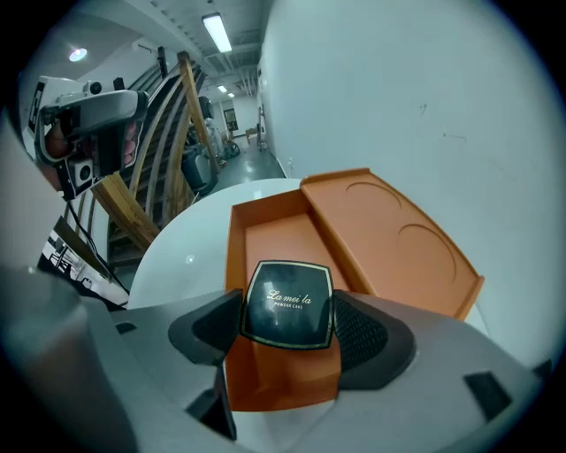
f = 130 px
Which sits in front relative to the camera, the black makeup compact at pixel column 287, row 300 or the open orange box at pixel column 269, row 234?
the black makeup compact
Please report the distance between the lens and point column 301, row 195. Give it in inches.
8.6 in
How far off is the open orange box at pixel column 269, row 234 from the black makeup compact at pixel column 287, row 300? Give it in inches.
5.9 in
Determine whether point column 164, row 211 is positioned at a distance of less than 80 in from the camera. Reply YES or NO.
YES
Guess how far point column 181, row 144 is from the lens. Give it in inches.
55.5 in
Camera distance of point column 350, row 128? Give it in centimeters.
35.5 cm
